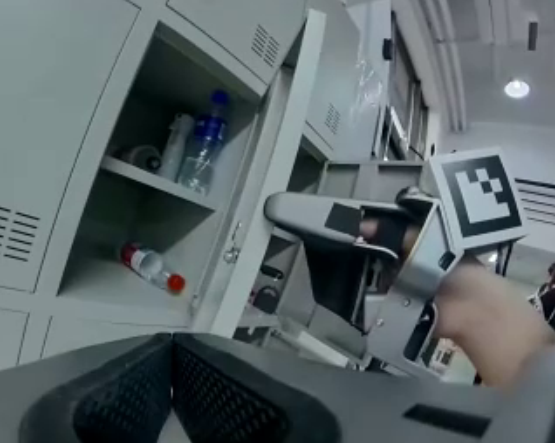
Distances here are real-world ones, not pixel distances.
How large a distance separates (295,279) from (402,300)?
52.3cm

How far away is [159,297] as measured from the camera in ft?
1.449

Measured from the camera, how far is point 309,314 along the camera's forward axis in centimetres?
64.4

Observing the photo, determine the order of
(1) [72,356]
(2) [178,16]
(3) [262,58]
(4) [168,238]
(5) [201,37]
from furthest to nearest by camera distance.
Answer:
(4) [168,238] → (3) [262,58] → (5) [201,37] → (2) [178,16] → (1) [72,356]

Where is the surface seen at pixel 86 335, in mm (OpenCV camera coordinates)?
(-261, 178, 297)

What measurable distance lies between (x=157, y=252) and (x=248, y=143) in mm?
331

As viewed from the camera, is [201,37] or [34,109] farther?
[201,37]

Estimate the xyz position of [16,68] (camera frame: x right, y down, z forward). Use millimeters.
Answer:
(-267, -173, 162)

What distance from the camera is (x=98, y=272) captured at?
40.8 cm

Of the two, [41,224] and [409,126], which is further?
[409,126]

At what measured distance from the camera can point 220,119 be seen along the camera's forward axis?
52.6 centimetres

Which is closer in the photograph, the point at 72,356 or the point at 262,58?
the point at 72,356

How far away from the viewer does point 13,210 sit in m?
0.193

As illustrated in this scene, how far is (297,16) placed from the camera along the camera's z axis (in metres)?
0.534

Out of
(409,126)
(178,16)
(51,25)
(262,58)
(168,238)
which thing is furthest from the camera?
(409,126)

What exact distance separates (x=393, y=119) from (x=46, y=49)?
3.965 m

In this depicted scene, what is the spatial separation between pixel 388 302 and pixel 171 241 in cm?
48.7

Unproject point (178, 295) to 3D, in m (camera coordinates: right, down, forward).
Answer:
(-0.190, 0.154, 0.498)

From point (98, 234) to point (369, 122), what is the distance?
3.659 feet

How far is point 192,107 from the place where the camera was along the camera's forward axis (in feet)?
1.915

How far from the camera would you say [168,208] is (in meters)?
0.597

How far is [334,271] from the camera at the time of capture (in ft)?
0.821

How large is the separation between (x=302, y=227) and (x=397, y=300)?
0.281ft
